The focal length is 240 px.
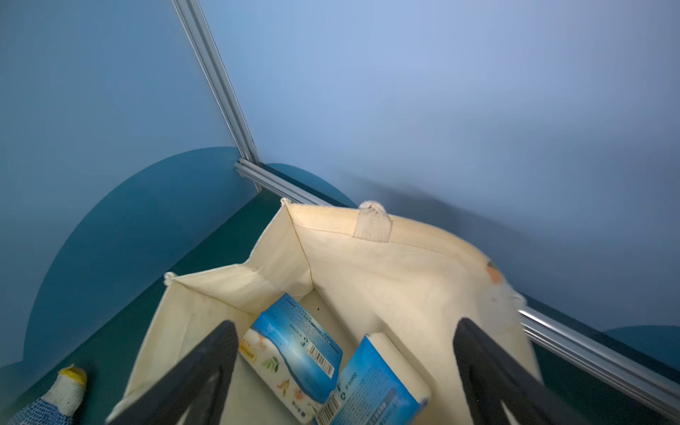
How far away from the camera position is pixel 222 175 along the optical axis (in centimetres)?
64.9

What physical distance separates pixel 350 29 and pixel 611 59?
26.4 cm

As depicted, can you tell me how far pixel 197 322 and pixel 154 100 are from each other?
1.499 feet

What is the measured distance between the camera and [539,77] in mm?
233

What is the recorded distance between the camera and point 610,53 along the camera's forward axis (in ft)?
0.649

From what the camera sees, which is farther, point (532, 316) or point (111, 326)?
point (111, 326)

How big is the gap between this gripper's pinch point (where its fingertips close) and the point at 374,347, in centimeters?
24.9

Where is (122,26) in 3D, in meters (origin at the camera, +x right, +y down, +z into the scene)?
(-0.372, -0.277, 0.403)

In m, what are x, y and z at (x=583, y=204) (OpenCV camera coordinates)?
(0.278, 0.004, 0.272)

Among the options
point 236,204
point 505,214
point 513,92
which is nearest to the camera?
point 513,92

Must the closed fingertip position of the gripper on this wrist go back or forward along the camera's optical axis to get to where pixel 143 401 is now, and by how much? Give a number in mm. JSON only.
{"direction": "back", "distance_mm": 34}

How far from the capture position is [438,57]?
0.274 m

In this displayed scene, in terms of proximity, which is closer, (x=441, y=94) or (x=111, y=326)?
(x=441, y=94)

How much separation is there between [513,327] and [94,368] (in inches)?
26.67

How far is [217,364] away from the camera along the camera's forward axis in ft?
0.278

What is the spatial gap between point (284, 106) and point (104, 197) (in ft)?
1.285

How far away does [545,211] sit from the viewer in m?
0.301

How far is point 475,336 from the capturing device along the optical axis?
81mm

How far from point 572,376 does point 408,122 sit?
1.476ft

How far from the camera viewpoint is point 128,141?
466 millimetres

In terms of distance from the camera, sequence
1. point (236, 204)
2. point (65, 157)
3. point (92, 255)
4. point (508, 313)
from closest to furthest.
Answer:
point (508, 313) → point (65, 157) → point (92, 255) → point (236, 204)

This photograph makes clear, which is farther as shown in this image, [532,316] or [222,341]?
[532,316]

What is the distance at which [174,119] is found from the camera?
20.22 inches

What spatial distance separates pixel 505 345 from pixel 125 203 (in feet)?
2.172

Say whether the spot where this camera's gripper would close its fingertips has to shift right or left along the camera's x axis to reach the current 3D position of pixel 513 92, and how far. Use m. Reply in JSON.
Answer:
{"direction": "right", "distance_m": 0.183}

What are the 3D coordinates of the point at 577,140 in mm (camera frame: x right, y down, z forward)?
(243, -57, 243)

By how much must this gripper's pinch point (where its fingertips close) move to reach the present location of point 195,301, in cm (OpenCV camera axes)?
(-13.6, 3.7, 12.7)
